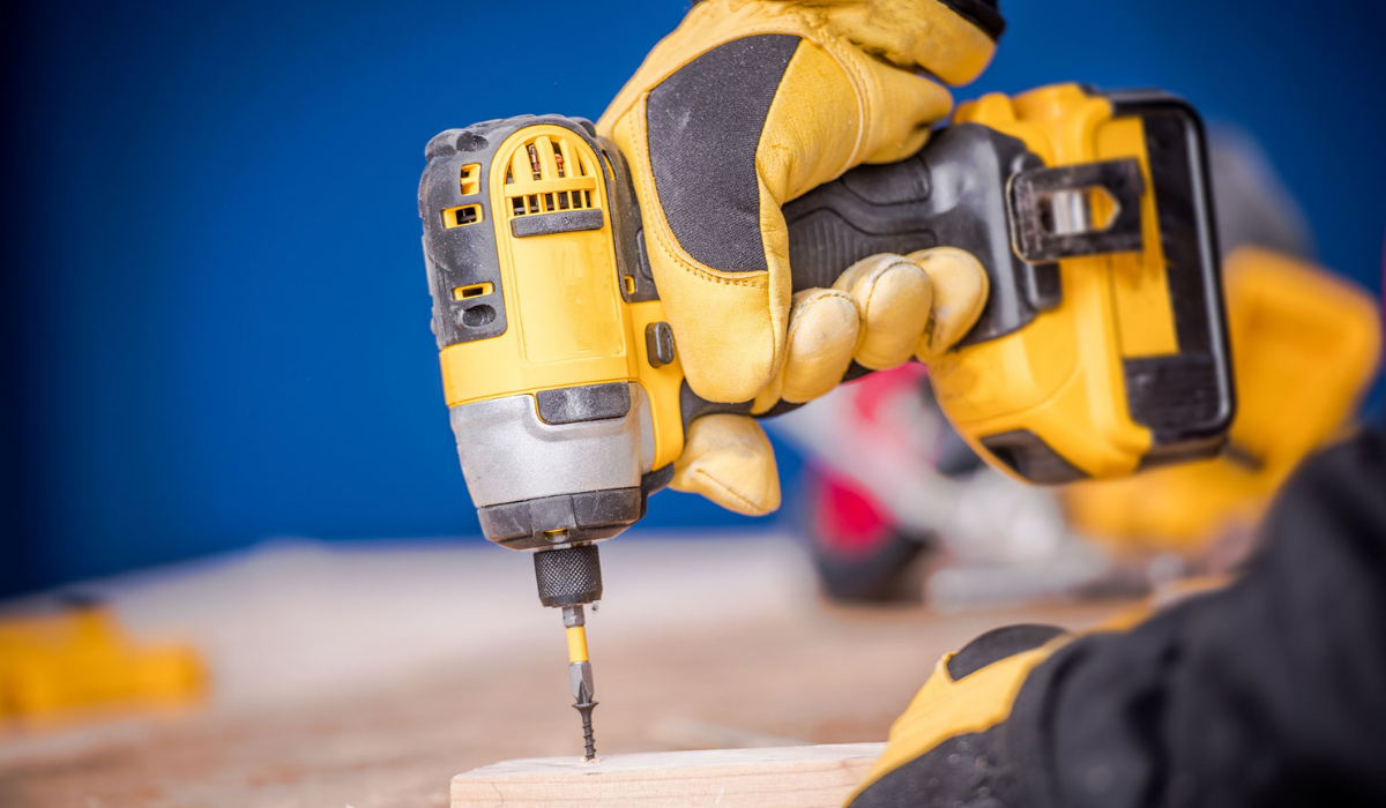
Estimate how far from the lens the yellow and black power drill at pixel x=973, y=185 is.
479 mm.

